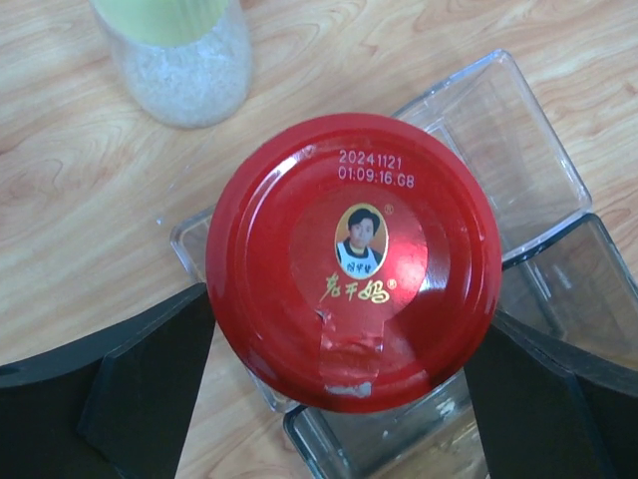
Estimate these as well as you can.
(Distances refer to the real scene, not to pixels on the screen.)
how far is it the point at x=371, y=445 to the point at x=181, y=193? about 0.167 m
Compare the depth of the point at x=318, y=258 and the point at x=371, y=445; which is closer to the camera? the point at x=318, y=258
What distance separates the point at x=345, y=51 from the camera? about 0.239 m
